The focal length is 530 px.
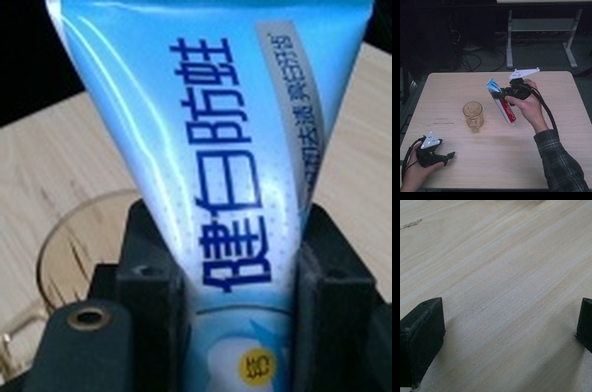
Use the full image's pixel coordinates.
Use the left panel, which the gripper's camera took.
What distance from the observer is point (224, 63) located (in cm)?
8.9

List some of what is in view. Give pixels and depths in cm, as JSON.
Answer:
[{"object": "mug", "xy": [76, 257], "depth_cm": 24.5}]

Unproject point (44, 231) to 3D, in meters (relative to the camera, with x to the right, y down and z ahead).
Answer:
(-0.112, 0.026, 0.385)

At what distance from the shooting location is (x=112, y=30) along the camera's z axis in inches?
3.51

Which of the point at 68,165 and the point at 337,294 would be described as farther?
the point at 68,165

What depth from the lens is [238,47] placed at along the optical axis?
9.0 centimetres

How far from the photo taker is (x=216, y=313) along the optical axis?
0.081 meters

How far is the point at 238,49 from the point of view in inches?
3.54

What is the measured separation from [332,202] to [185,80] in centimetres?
30.1

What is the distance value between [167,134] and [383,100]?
1.313 ft

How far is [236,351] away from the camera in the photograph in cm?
8.1

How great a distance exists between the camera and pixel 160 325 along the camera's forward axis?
0.076 meters

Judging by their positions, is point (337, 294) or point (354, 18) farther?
point (354, 18)

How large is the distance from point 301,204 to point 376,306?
0.019m

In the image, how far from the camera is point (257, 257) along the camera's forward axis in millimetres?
82

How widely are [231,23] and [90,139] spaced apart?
38.2 centimetres

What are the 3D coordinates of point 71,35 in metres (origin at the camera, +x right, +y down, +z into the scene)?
(-0.022, -0.028, 0.089)

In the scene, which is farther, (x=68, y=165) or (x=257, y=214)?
(x=68, y=165)
